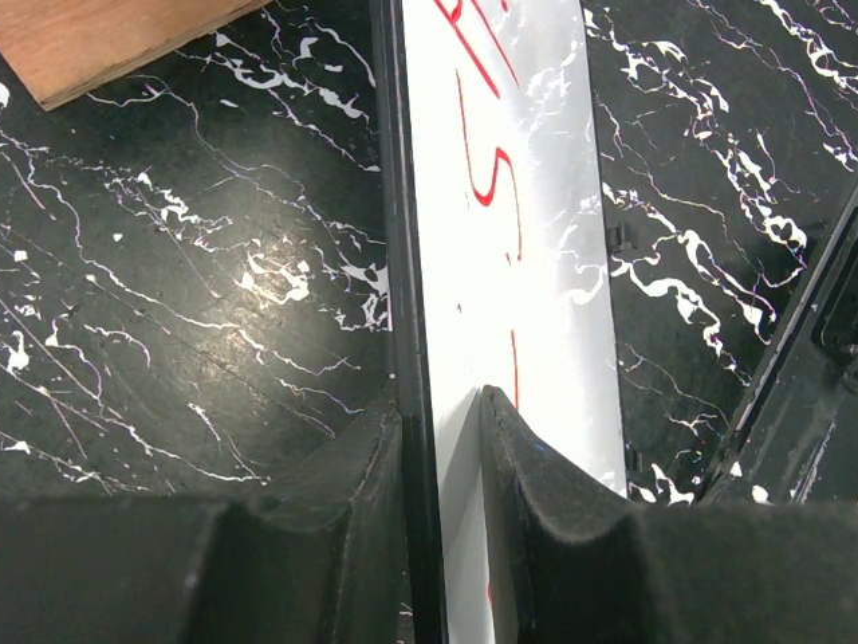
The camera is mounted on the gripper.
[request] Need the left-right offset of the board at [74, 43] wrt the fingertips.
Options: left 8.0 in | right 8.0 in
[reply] left 8.0 in
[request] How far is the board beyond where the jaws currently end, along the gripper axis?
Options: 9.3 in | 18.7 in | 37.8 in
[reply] 9.3 in
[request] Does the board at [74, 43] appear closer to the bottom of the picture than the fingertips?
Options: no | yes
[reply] no
